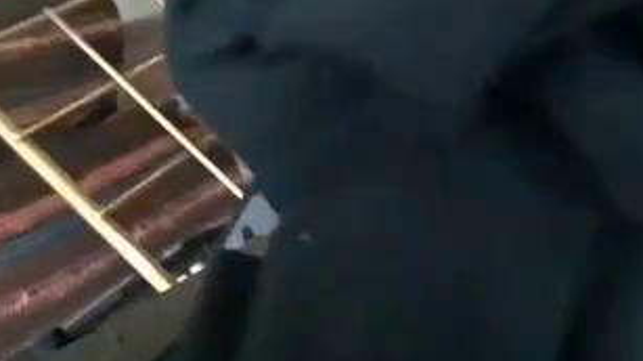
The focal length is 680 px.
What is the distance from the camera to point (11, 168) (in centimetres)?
67.8

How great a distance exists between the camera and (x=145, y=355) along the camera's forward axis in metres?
0.072

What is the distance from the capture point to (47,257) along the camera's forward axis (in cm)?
66.1

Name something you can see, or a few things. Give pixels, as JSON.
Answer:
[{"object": "black cloths", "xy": [589, 141]}]

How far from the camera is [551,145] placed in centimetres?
7.3

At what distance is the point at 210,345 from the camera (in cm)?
7.8

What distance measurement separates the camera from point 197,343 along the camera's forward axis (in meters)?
0.077

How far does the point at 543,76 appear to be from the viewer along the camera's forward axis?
0.072 meters

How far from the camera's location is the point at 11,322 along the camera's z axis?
2.068 ft
